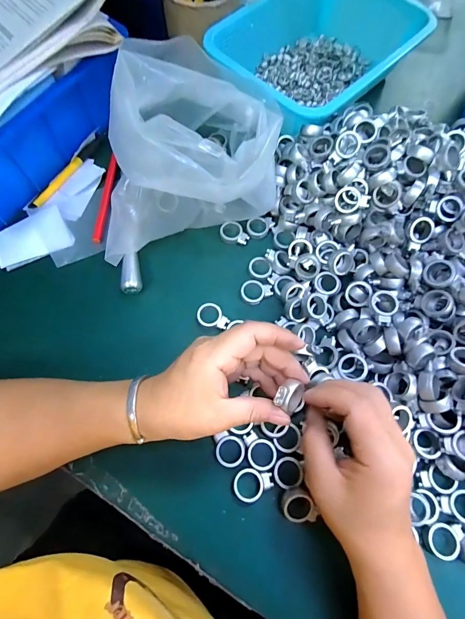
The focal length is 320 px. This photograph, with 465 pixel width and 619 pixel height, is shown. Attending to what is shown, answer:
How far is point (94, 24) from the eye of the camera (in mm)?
318

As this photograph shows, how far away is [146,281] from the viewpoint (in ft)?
1.161

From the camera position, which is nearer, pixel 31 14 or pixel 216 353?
pixel 216 353

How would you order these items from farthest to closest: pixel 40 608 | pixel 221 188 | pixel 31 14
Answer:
1. pixel 31 14
2. pixel 221 188
3. pixel 40 608

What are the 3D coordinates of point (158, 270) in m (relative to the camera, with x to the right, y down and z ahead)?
(-0.083, -0.043, 0.361)

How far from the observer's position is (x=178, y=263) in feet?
1.208

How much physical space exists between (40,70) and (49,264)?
18.7cm

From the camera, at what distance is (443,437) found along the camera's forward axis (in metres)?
0.278

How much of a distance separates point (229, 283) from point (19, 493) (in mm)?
1065

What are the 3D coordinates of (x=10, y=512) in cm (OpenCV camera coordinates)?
(-66.0, 60.5, 95.4)

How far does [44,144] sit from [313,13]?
0.441 metres

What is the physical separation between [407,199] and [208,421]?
0.947 ft

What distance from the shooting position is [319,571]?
0.868 ft

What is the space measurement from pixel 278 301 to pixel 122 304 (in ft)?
0.547

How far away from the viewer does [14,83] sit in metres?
0.299

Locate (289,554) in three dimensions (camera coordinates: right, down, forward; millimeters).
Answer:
(48, 206, 269)

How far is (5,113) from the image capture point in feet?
0.987

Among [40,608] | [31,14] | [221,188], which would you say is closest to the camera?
[40,608]

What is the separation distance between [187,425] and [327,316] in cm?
17.6

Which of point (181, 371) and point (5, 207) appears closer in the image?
point (181, 371)

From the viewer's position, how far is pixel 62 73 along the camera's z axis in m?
0.338

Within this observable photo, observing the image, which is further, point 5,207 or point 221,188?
point 5,207

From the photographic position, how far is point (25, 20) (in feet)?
1.009
